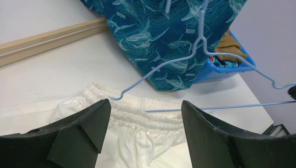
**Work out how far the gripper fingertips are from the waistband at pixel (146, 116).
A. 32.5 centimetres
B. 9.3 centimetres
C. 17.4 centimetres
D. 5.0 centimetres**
C

